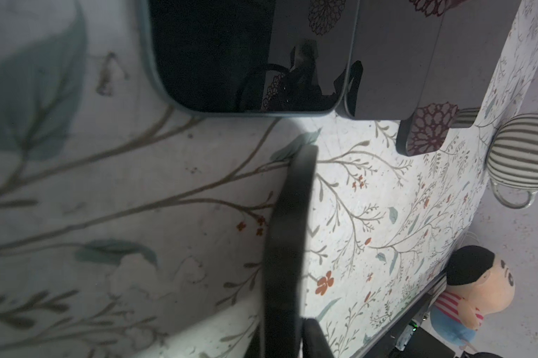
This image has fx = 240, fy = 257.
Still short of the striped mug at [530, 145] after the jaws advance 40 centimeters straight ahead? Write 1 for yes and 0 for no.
0
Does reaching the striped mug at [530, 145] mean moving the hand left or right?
right
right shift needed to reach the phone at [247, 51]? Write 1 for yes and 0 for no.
0
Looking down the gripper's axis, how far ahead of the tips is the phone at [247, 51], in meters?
0.016
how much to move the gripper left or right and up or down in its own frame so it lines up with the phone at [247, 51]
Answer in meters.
left: 0.011; up: 0.092
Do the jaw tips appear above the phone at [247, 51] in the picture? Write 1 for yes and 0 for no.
0
